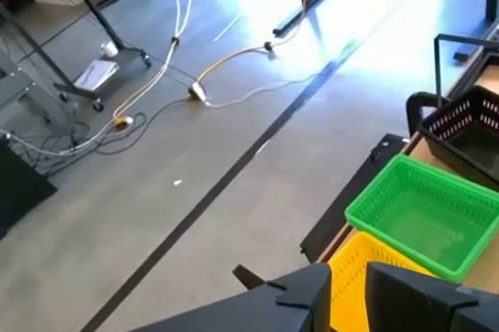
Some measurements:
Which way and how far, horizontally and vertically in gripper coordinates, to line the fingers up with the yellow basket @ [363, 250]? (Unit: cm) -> Right: 5.4 centimeters, down: 15.3 centimeters
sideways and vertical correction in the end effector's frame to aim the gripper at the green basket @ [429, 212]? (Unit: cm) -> Right: 14.6 centimeters, down: 12.2 centimeters
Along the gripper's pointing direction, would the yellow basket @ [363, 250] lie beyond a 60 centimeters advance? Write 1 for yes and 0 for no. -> 0
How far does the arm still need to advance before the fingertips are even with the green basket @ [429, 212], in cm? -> 40.6 centimeters
